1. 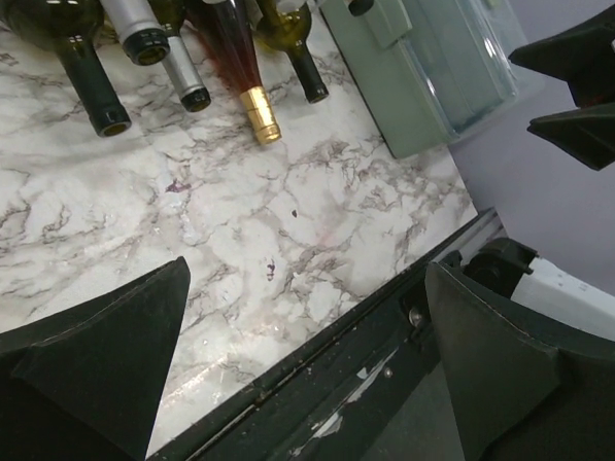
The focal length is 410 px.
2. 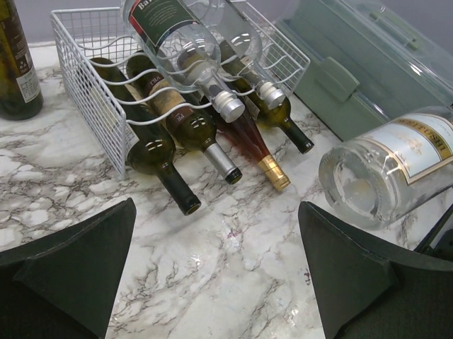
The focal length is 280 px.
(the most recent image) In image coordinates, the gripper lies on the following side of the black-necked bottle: right.
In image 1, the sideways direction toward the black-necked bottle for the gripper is left.
